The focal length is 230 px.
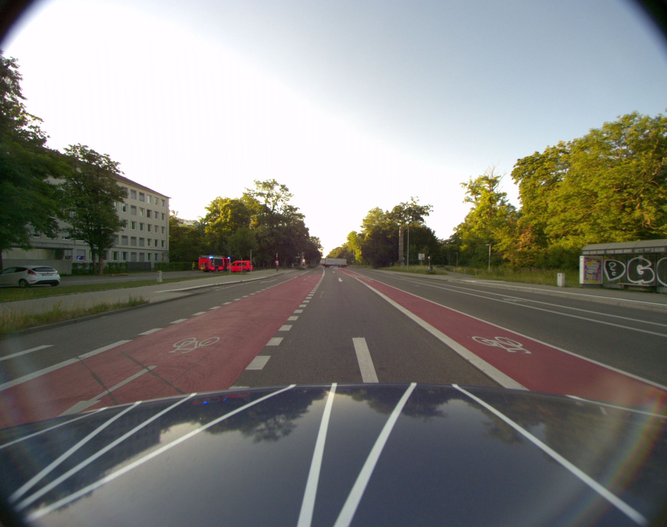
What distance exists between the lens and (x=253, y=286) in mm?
18352

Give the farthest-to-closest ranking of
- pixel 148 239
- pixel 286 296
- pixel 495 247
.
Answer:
pixel 148 239 → pixel 495 247 → pixel 286 296

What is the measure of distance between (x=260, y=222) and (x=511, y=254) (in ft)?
156

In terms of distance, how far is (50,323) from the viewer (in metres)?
6.44

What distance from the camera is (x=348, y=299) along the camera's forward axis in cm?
1098

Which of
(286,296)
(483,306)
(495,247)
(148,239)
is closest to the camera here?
(483,306)

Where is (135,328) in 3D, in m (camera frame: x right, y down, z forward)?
(-5.56, 1.75, 6.55)

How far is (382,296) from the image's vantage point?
1161cm

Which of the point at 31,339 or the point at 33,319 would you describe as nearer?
the point at 31,339

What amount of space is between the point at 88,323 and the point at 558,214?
43450 millimetres

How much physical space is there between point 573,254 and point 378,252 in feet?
137

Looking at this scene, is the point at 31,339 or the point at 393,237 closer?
the point at 31,339

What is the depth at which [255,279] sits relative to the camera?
24139 millimetres

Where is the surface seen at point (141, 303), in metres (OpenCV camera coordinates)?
(-7.67, 1.47, 9.29)

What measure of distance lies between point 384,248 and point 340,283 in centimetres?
4781

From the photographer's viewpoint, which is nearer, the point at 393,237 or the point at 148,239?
the point at 148,239

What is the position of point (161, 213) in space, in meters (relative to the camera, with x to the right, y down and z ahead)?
(-40.60, -12.30, 54.75)

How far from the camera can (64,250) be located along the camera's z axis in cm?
3141

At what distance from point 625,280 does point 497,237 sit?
1957cm

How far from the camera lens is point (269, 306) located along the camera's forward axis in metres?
9.49

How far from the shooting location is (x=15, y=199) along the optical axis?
12.9 metres

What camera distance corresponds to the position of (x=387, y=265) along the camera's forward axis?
67379mm

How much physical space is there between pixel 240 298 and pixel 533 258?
3404cm
